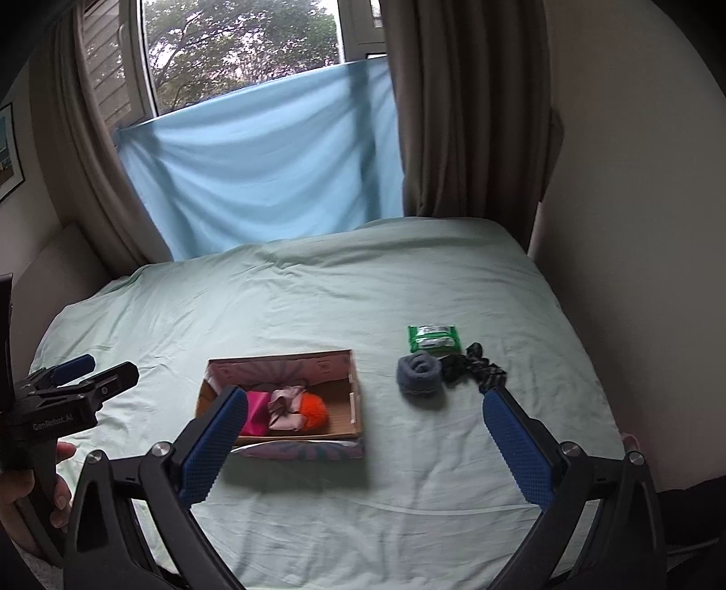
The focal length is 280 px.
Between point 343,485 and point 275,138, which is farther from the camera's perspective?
point 275,138

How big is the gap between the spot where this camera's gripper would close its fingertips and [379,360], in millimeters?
448

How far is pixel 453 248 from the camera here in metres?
0.775

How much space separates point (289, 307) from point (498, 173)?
826 millimetres

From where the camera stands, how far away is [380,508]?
0.365m

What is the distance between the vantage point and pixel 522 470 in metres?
0.074

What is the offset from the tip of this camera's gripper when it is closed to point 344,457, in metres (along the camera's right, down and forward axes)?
(-0.034, 0.215, 0.298)

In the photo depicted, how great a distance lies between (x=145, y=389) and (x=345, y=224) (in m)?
0.964

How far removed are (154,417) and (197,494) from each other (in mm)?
668

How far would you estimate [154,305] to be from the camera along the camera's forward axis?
0.800 metres

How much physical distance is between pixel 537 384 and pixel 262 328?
0.644 metres

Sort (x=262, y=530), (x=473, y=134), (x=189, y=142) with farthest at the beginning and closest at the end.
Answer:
1. (x=189, y=142)
2. (x=473, y=134)
3. (x=262, y=530)

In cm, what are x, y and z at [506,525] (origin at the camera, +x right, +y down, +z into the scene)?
(22.7, 34.5, 30.1)

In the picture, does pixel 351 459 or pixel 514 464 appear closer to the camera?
pixel 514 464

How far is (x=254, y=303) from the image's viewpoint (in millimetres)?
738

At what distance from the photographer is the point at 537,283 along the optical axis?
0.651 meters

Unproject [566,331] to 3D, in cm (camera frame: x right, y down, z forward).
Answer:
(48.2, 5.4, 53.5)

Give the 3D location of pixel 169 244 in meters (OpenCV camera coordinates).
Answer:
(-0.953, -0.317, 1.111)

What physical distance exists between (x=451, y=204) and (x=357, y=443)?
2.621ft

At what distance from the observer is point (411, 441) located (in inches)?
17.42

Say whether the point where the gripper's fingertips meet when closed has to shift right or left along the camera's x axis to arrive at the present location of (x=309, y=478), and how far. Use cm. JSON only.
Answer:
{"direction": "left", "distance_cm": 9.5}

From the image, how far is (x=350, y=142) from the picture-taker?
90.0 centimetres

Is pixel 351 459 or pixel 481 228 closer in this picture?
pixel 351 459

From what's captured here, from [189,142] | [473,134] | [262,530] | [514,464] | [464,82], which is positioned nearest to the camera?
[514,464]

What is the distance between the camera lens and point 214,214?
103.8 centimetres

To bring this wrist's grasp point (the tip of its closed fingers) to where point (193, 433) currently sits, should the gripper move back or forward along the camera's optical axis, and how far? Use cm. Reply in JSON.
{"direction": "back", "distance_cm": 5.3}

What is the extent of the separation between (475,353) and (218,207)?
1.102m
